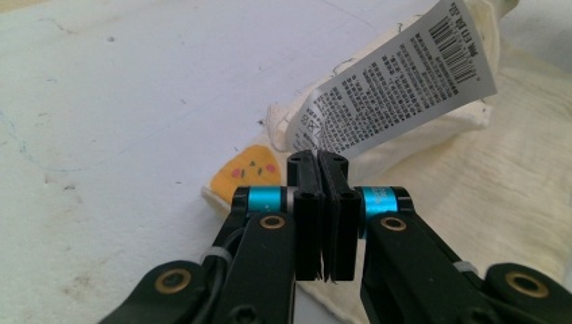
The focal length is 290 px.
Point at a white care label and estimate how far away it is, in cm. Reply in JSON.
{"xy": [424, 74], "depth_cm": 9.8}
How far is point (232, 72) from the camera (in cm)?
22.3
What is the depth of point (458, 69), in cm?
9.2
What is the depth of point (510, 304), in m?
0.052
